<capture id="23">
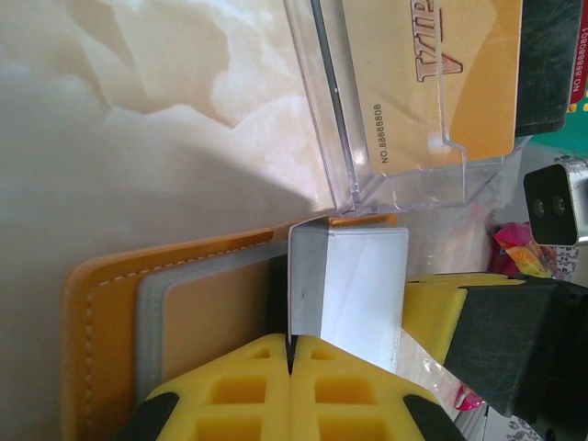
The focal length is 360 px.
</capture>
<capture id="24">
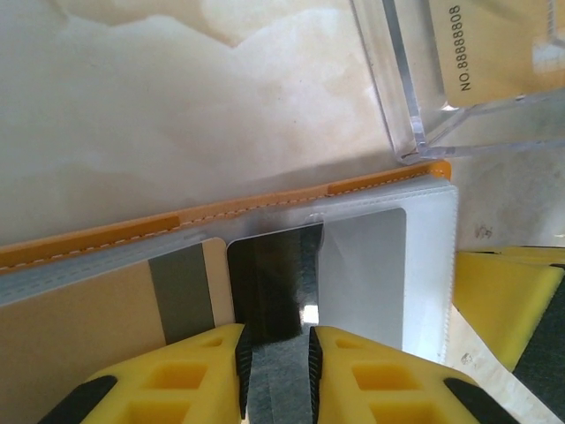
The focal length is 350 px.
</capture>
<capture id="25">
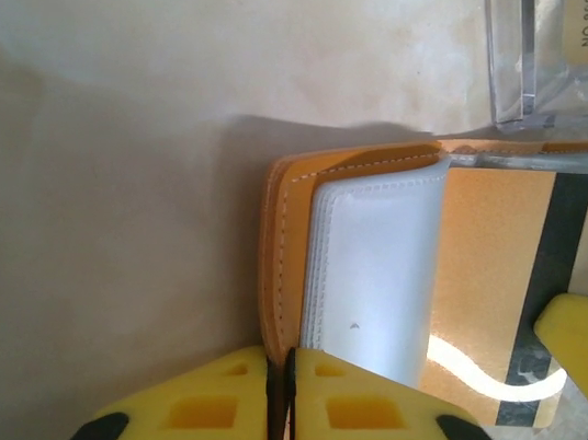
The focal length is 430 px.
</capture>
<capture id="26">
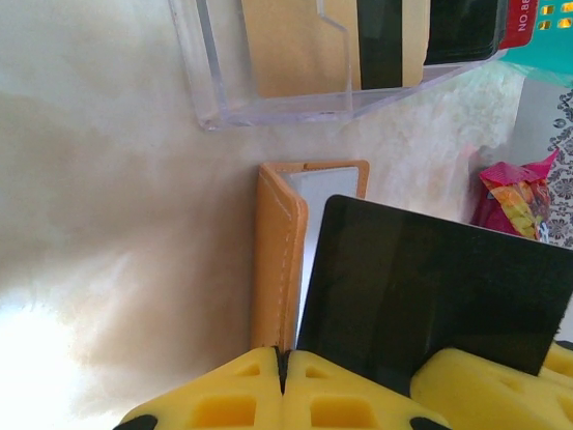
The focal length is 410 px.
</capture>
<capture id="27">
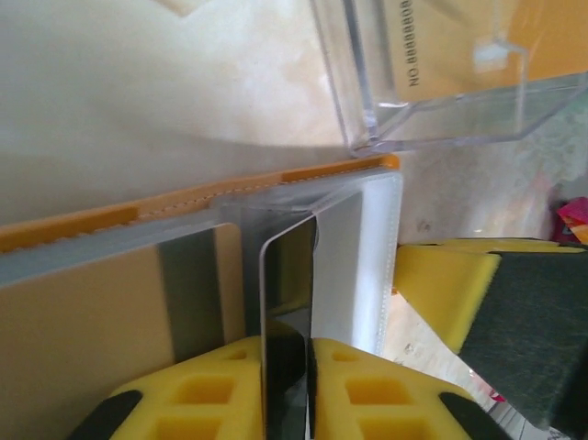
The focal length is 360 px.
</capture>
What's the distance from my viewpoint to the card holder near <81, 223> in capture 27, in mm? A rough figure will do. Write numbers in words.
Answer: sixty-nine millimetres
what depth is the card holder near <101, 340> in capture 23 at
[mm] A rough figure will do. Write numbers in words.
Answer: sixty-nine millimetres
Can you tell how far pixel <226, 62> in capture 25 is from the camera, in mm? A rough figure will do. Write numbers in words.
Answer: seventy-two millimetres
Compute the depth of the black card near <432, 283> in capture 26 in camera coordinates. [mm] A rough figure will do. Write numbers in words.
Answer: ninety-two millimetres
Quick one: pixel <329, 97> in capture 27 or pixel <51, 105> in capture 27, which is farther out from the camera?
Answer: pixel <329, 97> in capture 27
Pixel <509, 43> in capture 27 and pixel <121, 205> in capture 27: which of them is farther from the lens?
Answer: pixel <509, 43> in capture 27
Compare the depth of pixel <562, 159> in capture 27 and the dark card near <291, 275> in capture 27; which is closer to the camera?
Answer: the dark card near <291, 275> in capture 27
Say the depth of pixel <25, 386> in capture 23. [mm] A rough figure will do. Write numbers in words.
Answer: seventy-one millimetres
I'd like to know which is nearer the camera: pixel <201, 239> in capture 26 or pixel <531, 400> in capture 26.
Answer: pixel <531, 400> in capture 26
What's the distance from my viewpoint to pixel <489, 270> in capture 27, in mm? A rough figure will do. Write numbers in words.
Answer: one hundred thirteen millimetres
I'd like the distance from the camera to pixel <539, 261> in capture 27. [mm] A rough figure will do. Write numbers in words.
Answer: one hundred nine millimetres
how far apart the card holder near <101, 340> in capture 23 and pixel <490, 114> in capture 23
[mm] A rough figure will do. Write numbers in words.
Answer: one hundred forty-two millimetres
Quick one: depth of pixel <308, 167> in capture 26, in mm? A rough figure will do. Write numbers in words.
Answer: one hundred eighty-four millimetres
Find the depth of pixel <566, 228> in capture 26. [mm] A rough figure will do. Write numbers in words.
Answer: five hundred seventy-four millimetres
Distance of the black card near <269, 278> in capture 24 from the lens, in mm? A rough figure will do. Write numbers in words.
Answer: ninety-two millimetres
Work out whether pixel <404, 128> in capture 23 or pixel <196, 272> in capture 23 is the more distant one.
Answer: pixel <404, 128> in capture 23
